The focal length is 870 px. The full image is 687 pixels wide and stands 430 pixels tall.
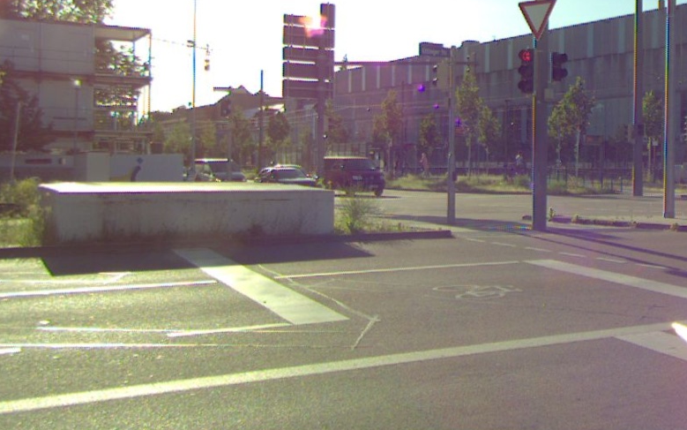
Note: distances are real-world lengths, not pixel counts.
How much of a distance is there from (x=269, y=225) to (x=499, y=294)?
583cm

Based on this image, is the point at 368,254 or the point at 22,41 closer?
the point at 368,254

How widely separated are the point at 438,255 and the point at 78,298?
4.50 m

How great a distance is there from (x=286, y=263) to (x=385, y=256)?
1.25m

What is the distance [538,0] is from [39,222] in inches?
356

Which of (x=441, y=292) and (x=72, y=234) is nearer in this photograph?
(x=441, y=292)

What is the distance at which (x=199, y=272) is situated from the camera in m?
10.1

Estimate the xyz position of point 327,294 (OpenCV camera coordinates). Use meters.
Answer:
(-0.12, 0.72, 8.45)

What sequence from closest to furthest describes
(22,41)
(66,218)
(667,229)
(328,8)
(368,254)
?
(368,254) < (66,218) < (667,229) < (328,8) < (22,41)

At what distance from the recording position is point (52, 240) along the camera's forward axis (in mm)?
12213

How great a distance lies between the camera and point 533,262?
10657mm

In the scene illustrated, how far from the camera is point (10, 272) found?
396 inches

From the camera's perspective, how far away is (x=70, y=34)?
4818 cm

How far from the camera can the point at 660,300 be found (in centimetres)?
793

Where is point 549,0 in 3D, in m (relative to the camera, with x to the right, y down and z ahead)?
(3.75, -3.76, 15.34)

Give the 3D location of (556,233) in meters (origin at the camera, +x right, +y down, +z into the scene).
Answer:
(3.51, 0.31, 14.08)

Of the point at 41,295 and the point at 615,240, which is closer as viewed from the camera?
the point at 41,295

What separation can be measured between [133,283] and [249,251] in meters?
2.56

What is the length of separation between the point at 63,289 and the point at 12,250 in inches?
127

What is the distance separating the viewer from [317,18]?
110 feet

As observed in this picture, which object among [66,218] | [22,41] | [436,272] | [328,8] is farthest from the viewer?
[22,41]

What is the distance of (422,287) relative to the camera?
885 cm

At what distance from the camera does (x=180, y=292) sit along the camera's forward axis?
869 centimetres
